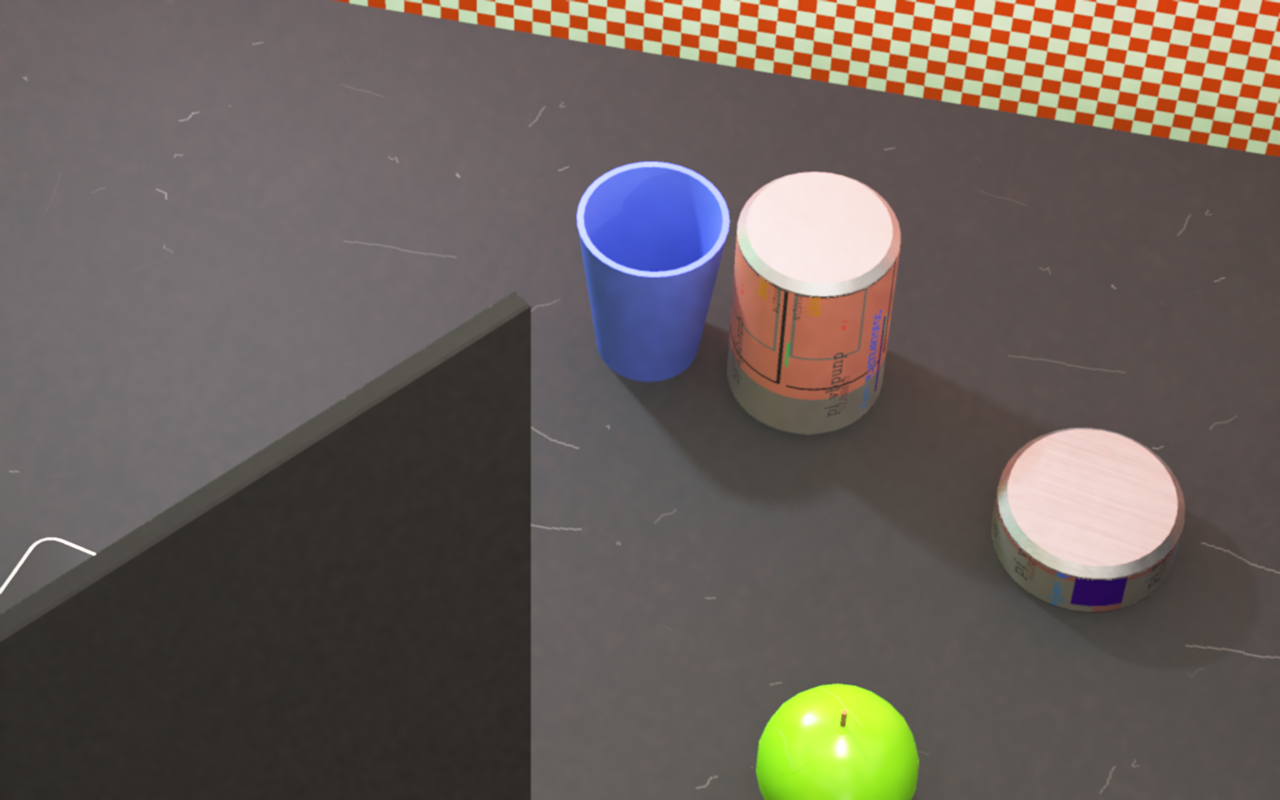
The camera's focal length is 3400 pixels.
In camera coordinates, the cup @ [651, 238] has a depth of 1.62 meters.
The spot at pixel [1141, 224] appears at a camera distance of 1.69 meters.
Looking at the spot at pixel [458, 597] and the spot at pixel [927, 365], what sits nearer the lens is the spot at pixel [458, 597].
Looking at the spot at pixel [358, 673] and the spot at pixel [830, 318], what sits nearer the lens is the spot at pixel [358, 673].
Measured in 3D, the distance from the cup @ [651, 238] to the can @ [1087, 520] is 0.25 meters.
In camera coordinates, the can @ [1087, 520] has a depth of 1.53 meters.
Measured from the camera, the spot at pixel [1168, 509] is 1.54 meters away.
